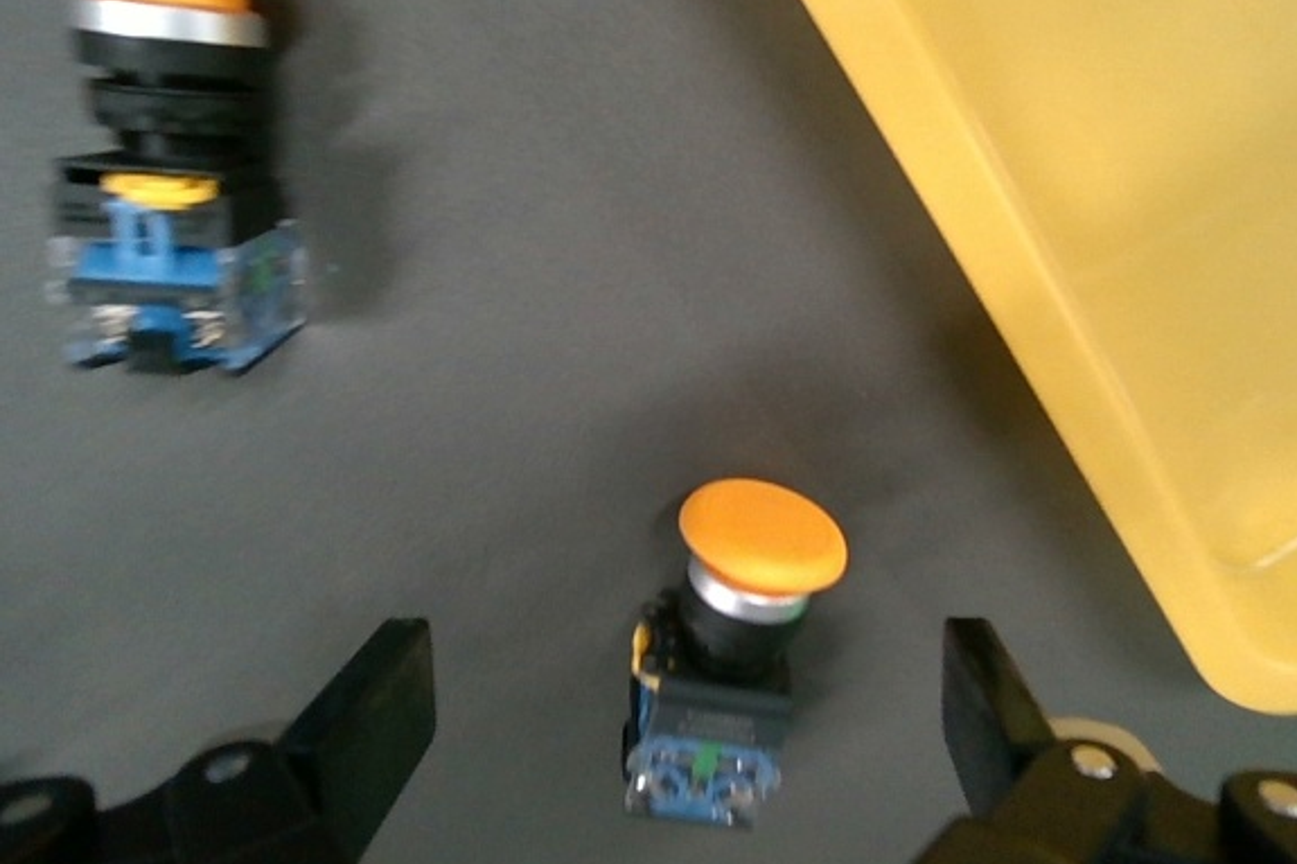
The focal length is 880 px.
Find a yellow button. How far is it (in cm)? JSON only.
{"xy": [759, 535], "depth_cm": 19.2}
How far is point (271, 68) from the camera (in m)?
0.174
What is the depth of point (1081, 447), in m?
0.185
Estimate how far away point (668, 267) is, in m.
0.197
